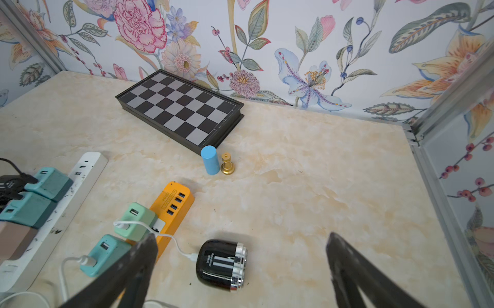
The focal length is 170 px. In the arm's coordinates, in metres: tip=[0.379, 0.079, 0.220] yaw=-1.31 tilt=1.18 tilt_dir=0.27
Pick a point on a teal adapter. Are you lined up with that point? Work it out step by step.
Teal adapter: at (110, 248)
Where the gripper would land, going straight down: (244, 283)
Error right in the image ~ -0.167 m
Error up in the image ~ 0.027 m
Image right, in the arm's axes = (cos(yaw), sin(yaw)) = (cos(-1.31), sin(-1.31)) = (0.258, -0.966)
Image up, in the arm's axes = (-sin(yaw), cos(yaw)) = (0.966, 0.258)
Move = error right * image right + error up * image up = -0.167 * (0.258, -0.966) + 0.027 * (0.966, 0.258) = (-0.017, 0.168) m
Goal = tip + move = (0.379, 0.079) + (-0.017, 0.168) = (0.362, 0.247) m
Length of the move = sqrt((-0.017)**2 + 0.168**2) = 0.169 m
Lined up (within 0.02 m)? 0.169 >= 0.02, so no
